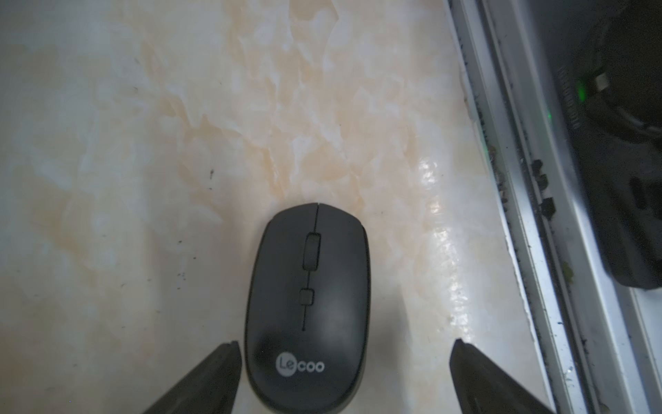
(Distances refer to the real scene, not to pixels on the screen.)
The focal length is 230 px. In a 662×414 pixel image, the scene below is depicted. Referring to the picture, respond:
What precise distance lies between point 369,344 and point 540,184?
0.12 meters

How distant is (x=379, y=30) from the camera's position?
13.5 cm

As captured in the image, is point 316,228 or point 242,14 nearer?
point 316,228

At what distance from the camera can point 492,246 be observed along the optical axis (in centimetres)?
12.5

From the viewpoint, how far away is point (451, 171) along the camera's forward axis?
0.422 ft

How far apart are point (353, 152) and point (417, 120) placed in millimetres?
40

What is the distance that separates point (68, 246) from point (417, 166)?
0.20m

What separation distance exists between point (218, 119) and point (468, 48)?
0.15 metres

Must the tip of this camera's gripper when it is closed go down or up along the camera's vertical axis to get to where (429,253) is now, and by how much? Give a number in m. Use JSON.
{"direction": "up", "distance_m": 0.032}

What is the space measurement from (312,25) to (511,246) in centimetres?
16.2

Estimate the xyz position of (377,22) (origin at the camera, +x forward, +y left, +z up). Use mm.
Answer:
(136, -24, 107)

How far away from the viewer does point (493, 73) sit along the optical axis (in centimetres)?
13.3

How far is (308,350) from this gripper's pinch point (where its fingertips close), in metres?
0.01

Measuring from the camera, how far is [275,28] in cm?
13.5

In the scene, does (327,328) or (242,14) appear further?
(242,14)

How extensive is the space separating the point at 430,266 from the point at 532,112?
9.4 centimetres

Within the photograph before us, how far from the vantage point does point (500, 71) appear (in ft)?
0.43

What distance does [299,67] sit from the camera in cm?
13.3

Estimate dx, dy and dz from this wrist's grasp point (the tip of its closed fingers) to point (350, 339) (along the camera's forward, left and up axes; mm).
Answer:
(0, -5, 3)

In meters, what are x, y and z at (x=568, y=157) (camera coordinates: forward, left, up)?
(0.116, -0.117, 0.028)

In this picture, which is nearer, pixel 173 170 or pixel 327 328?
pixel 327 328

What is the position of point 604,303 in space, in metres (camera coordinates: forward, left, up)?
(0.110, -0.128, -0.038)

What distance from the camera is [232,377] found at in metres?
0.09

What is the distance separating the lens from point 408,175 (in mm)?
128

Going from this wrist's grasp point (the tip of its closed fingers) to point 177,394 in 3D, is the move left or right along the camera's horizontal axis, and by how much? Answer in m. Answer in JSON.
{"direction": "left", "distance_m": 0.045}
